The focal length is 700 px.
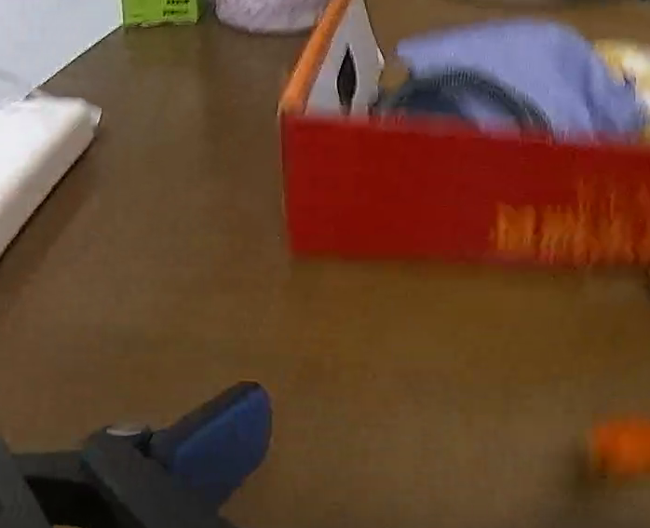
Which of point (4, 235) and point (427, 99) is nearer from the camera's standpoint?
point (4, 235)

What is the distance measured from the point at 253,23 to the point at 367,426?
0.411 metres

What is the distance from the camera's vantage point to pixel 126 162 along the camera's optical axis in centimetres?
37.9

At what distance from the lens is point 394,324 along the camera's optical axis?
27.0cm

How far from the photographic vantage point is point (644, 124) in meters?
0.319

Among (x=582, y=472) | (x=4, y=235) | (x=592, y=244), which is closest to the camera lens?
(x=582, y=472)

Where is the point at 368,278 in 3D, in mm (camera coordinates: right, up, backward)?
(18, -6, -293)

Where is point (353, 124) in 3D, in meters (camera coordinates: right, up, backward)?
(0.010, 0.052, -0.258)

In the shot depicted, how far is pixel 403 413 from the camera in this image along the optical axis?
23.3 cm

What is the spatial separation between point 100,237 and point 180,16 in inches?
12.76

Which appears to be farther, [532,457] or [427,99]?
[427,99]

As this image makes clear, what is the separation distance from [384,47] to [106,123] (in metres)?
0.192

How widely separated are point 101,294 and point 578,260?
0.667 ft

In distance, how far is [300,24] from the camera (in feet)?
1.806

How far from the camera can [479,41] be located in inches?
15.10

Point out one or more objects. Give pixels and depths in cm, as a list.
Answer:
- red box (581, 200): 26.3 cm
- brown tabletop (134, 265): 30.4 cm

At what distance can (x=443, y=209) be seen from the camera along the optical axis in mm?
276

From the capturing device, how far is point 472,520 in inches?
7.79
